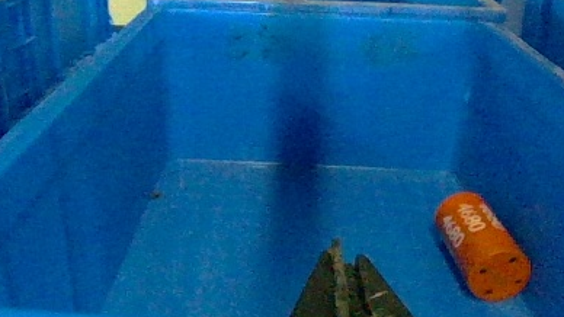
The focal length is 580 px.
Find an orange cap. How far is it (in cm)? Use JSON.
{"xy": [493, 265], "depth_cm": 39.6}
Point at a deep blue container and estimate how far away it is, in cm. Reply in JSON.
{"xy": [89, 297], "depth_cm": 36.2}
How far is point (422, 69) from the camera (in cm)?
55.0
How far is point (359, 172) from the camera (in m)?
0.582
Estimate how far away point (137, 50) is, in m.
0.458
